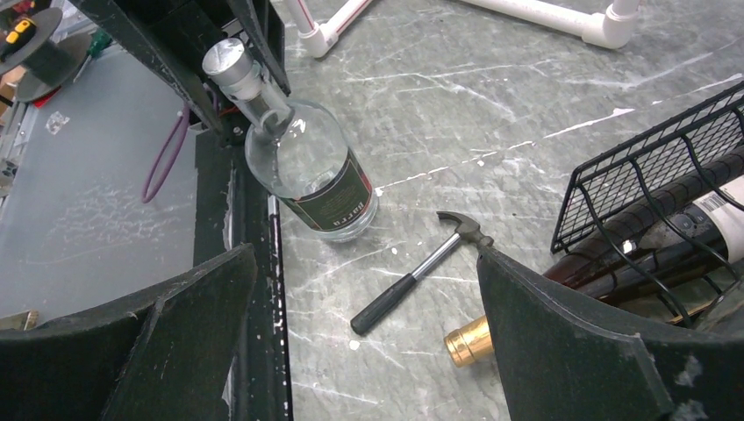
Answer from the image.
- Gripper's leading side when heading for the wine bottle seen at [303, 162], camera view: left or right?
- left
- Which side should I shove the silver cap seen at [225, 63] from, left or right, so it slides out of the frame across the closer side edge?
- right
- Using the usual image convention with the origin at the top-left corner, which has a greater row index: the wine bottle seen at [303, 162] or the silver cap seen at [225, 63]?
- the wine bottle
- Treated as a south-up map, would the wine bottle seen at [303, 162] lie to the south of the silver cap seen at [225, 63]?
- no
